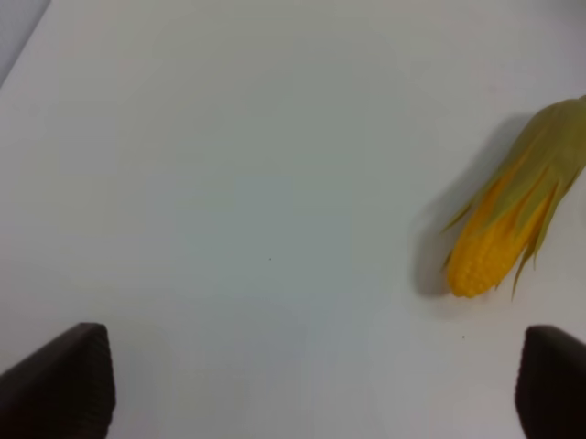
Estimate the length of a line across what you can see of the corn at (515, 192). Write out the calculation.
Physical size ≈ 4.7 cm
Edge pixels: (490, 178), (553, 214)
Size in the image = √((553 − 490)² + (214 − 178)²) = 73 px
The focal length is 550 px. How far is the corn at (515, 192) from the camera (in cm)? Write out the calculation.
Distance from the camera = focal length × physical size / size in the image = 550 × 4.7 / 73 = 35.4 cm
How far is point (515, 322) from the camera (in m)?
0.380
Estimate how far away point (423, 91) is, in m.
0.464
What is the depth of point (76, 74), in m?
0.476
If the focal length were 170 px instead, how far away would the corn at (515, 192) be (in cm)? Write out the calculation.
Distance from the camera = focal length × physical size / size in the image = 170 × 4.7 / 73 = 10.9 cm
